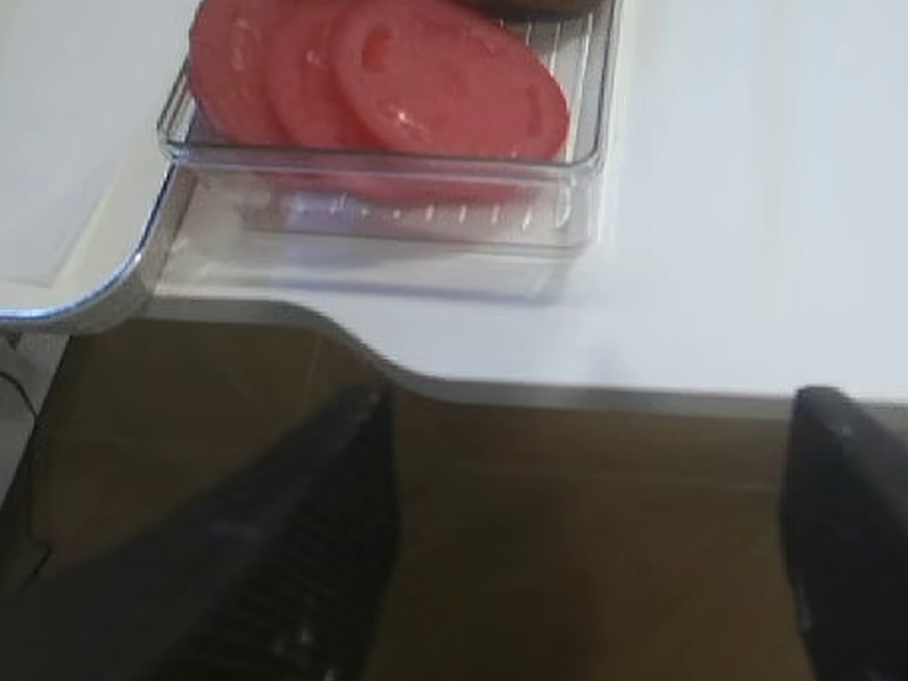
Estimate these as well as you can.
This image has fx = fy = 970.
Prompt: To get the red tomato slice at x=241, y=10 straight ahead of the gripper, up or down in its camera view?
a: up
b: down
Response: a

Prompt: Test item: indicate whether the red tomato slice at x=241, y=10 is located left or right of the gripper.
a: right
b: left
Response: b

Prompt: Project the fingertip-to-red tomato slice at x=241, y=10 vector onto the approach axis: how long is it?
a: 0.21 meters
b: 0.42 meters
Response: a

